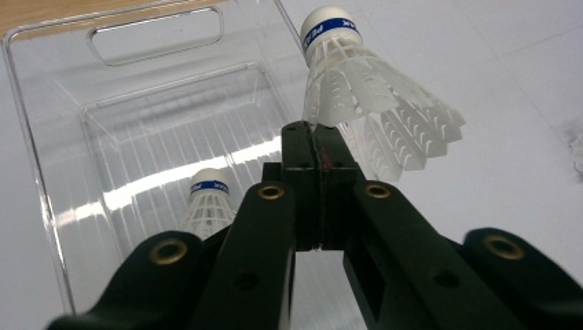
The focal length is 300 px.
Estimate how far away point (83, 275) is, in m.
0.19
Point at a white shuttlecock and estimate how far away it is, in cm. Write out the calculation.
Location: (209, 216)
Edges: (191, 199), (231, 209)
Apparent span = sqrt((231 - 191)^2 + (209 - 199)^2) = 41 px
Real span: about 2.6 cm
Distance = focal length * real span / apparent span = 300 * 2.6 / 41 = 19.0 cm
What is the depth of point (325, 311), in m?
0.20
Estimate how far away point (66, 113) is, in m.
0.22
